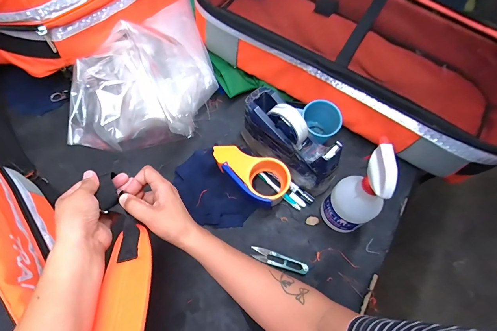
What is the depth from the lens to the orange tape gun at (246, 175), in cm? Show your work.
Edges: (214, 146), (286, 193)
Physical size across the line of sight ≈ 16.3 cm
Size in pixels = √((286 − 214)² + (193 − 146)²) = 86 px
Focal length ≈ 270 px
Distance from the camera = focal length × physical size / size in pixels = 270 × 16.3 / 86 = 51.2 cm
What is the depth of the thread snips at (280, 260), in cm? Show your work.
Edges: (251, 247), (308, 269)
Physical size across the line of sight ≈ 11.1 cm
Size in pixels = √((308 − 251)² + (269 − 247)²) = 61 px
Distance from the camera = focal length × physical size / size in pixels = 270 × 11.1 / 61 = 49.1 cm
